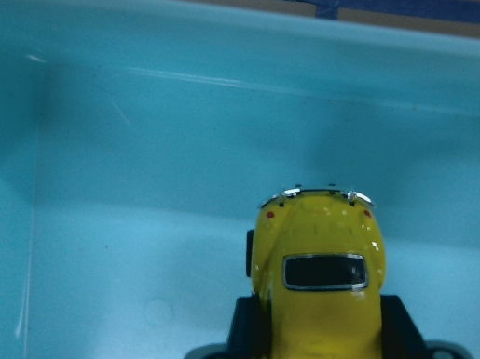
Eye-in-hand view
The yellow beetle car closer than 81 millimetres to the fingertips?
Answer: yep
